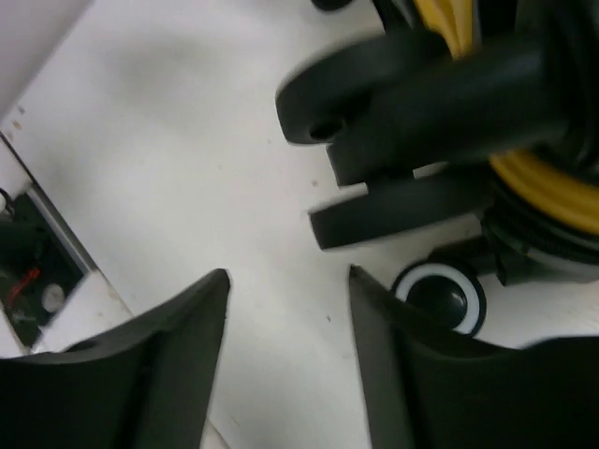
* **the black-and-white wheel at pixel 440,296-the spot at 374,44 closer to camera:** the spot at 374,44
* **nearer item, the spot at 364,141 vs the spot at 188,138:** the spot at 364,141
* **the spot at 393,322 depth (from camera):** 9 centimeters
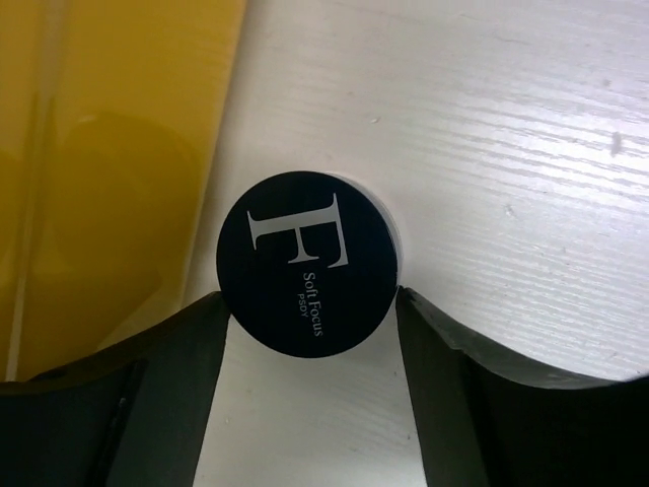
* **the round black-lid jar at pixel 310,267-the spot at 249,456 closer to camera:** the round black-lid jar at pixel 310,267
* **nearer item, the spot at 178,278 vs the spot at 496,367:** the spot at 496,367
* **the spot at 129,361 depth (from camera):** 8 centimeters
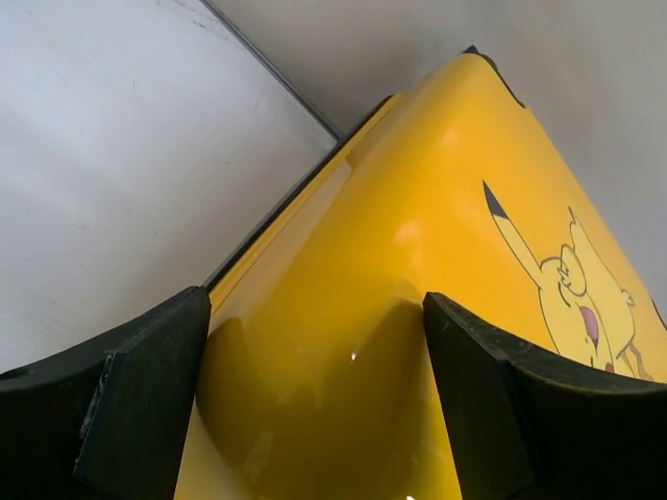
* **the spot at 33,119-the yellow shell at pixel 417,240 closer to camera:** the yellow shell at pixel 417,240
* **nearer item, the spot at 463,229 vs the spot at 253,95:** the spot at 463,229
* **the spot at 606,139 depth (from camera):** 49 centimeters
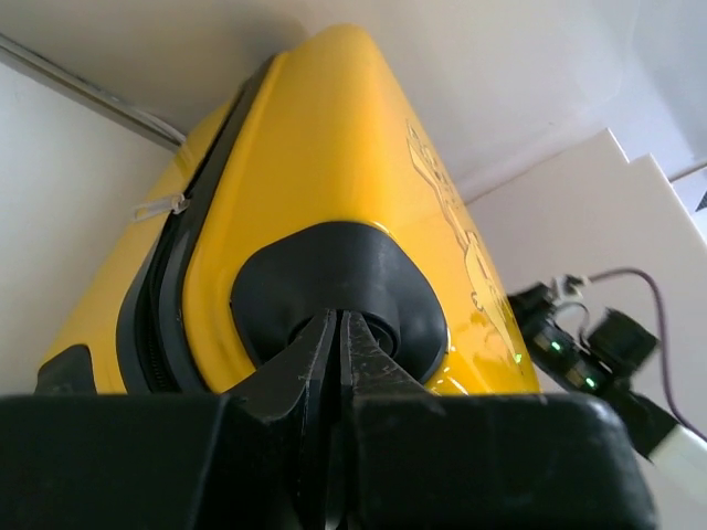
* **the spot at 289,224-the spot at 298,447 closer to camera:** the spot at 298,447
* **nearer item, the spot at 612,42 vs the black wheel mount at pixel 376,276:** the black wheel mount at pixel 376,276
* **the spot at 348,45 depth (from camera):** 33 centimeters
